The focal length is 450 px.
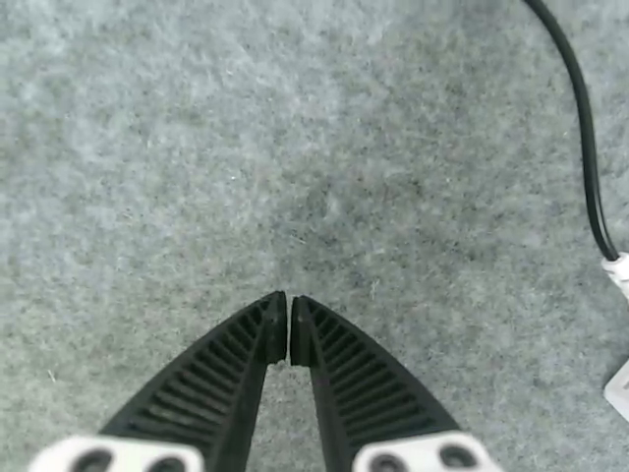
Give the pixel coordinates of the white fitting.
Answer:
(619, 270)

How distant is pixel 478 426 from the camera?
15.2 cm

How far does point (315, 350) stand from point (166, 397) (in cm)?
3.5

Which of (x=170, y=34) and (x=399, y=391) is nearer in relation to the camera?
(x=399, y=391)

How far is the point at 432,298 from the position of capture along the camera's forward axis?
0.487ft

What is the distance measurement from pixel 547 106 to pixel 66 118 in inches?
6.04

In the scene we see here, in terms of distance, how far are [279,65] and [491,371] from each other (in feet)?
0.40

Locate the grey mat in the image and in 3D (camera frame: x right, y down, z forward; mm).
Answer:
(295, 147), at (-5, -27, 142)

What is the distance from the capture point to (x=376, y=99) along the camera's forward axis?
0.14 meters

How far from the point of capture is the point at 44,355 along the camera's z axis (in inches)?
5.55

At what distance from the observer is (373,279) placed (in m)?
0.15

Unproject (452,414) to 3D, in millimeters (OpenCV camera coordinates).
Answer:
(48, 61, 152)

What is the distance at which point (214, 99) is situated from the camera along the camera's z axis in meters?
0.14

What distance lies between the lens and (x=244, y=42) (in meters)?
0.14

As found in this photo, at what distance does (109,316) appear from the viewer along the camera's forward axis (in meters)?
0.14

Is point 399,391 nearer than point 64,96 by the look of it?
Yes

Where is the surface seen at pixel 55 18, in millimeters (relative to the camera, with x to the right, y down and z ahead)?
(-77, -65, 135)
